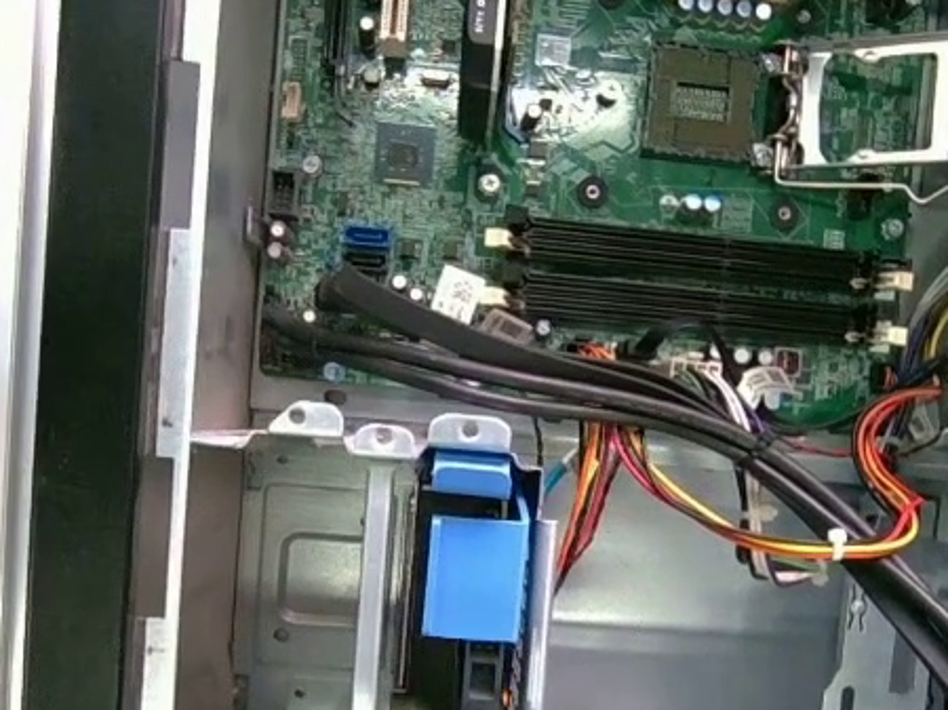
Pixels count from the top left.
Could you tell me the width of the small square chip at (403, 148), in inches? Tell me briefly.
Best guess: 0.9 inches.

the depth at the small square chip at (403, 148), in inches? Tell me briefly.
Its depth is about 12.2 inches.

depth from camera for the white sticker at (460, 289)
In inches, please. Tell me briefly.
Around 9.7 inches.

